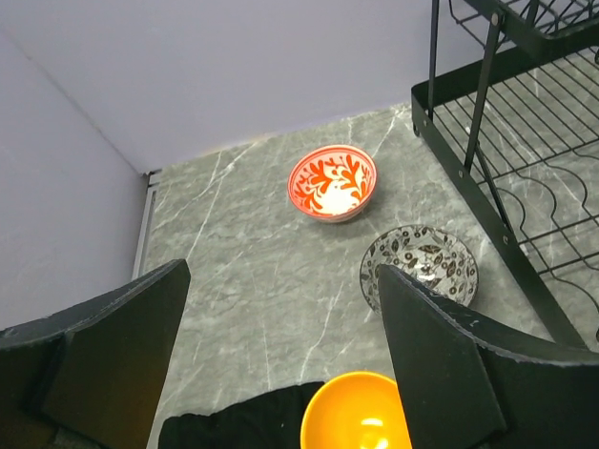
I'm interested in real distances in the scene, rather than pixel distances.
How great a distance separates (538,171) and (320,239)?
0.947ft

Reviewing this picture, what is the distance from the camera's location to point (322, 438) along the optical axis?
34.2cm

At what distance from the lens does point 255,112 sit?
1.948 feet

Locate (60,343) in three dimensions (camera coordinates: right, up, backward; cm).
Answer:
(-4.6, -2.3, -7.1)

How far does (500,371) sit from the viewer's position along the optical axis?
0.06 meters

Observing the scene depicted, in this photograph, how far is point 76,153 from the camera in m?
0.55

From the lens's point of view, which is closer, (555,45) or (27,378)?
(27,378)

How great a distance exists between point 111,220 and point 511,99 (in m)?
0.63

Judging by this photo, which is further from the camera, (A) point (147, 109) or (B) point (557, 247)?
(A) point (147, 109)

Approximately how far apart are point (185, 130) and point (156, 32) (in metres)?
0.16

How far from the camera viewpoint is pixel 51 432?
0.07 metres

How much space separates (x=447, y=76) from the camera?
51.2cm

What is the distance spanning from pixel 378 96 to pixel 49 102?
1.568 feet

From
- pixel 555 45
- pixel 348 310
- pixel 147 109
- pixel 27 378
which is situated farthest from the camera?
pixel 147 109

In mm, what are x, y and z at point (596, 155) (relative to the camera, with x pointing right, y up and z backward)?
(366, 85, -458)

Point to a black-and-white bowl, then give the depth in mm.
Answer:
(421, 268), 431 mm

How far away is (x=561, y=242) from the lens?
1.360 ft

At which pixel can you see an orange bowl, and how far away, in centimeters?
(361, 415), 35.6 centimeters

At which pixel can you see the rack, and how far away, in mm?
(527, 167), 474 mm

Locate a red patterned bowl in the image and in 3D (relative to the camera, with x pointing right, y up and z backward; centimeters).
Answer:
(332, 183), at (4.6, 5.7, -52.3)

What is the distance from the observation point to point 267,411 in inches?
15.20
